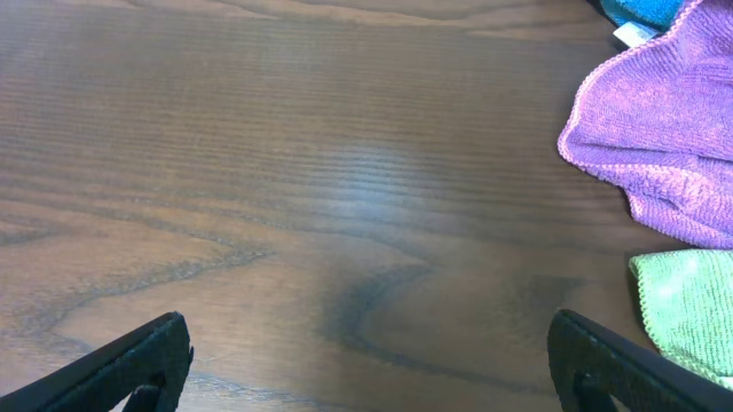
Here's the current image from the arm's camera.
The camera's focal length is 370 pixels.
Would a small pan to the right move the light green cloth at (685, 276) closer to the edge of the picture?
no

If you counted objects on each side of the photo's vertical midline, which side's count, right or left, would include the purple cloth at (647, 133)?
right

